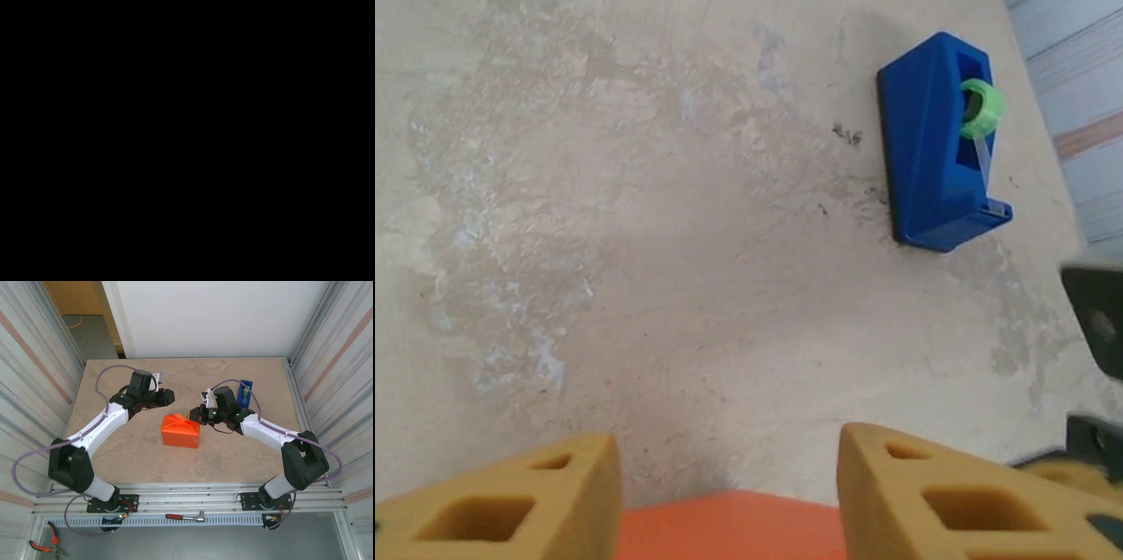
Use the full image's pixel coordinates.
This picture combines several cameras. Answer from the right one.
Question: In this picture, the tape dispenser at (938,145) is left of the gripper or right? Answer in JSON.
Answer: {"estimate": "right"}

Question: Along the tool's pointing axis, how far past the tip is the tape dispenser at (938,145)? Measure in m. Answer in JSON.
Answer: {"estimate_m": 0.341}

